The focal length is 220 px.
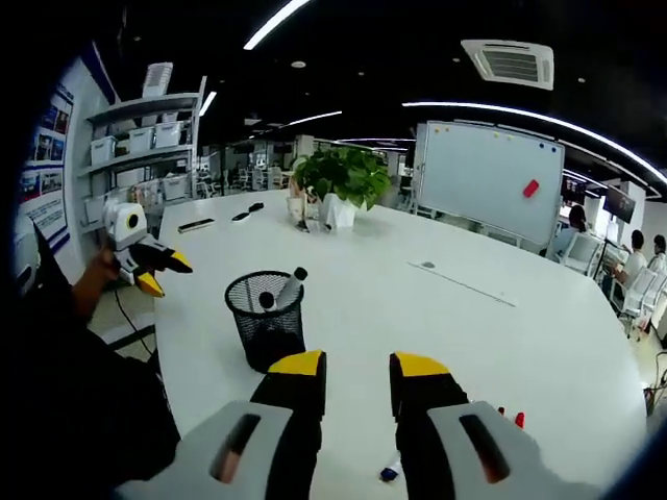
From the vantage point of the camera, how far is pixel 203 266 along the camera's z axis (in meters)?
0.45

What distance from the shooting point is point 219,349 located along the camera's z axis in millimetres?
242

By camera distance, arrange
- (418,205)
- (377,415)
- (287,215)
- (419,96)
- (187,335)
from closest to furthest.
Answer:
(377,415)
(187,335)
(287,215)
(418,205)
(419,96)

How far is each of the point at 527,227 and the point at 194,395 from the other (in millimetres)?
1438

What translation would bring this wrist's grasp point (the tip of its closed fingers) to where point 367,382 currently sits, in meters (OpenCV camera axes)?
(0.009, 0.097, 0.099)

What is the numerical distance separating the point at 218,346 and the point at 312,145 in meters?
5.82

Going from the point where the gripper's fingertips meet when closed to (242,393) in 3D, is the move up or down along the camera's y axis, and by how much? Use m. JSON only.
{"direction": "down", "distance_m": 0.102}

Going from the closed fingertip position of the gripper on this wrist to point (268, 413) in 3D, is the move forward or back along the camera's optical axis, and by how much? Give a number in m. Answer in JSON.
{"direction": "back", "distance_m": 0.076}

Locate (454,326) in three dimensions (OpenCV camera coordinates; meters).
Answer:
(0.178, 0.123, 0.329)

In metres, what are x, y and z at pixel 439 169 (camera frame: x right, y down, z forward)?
(0.568, -0.542, 1.247)

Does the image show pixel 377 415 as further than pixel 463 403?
Yes

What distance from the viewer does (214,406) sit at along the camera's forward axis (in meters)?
0.16

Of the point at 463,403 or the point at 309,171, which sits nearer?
the point at 463,403

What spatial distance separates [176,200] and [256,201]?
4.281 feet

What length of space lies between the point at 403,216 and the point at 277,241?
0.71m

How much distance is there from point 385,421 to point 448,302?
0.926ft

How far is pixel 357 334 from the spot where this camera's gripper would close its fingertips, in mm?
190

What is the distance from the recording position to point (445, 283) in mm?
467

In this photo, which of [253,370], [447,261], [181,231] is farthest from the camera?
[181,231]

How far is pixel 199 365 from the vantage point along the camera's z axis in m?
0.21

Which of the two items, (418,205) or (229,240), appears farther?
(418,205)

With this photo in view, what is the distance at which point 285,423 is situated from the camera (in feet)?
0.16

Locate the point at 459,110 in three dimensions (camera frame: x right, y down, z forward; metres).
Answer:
(2.230, -2.939, 3.385)

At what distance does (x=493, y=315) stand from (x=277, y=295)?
0.39 metres

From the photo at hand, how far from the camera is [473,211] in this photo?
116.6 cm

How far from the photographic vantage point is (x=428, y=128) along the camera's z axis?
1.21 metres

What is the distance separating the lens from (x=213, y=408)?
6.22 inches
